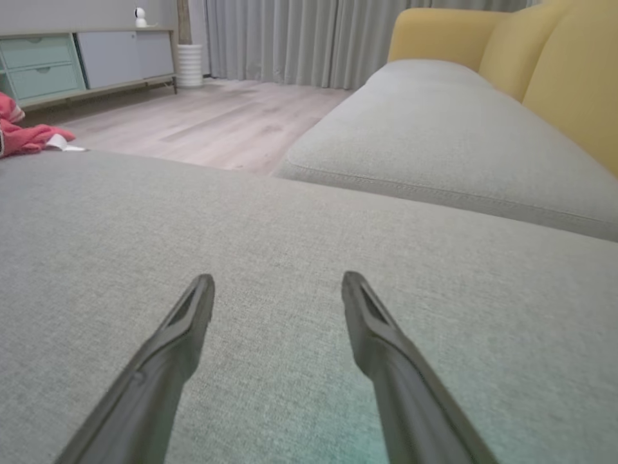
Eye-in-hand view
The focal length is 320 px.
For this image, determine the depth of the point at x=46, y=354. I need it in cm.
~12.8 cm
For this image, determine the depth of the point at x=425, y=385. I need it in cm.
~6.7 cm
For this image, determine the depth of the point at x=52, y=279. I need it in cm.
~16.9 cm
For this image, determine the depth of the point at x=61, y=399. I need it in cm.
~11.3 cm
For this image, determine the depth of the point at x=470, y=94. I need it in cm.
~100.0 cm
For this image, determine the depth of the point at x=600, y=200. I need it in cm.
~45.2 cm
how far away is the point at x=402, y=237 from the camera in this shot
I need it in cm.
~24.4 cm
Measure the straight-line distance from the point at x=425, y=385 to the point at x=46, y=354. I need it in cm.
~16.0 cm
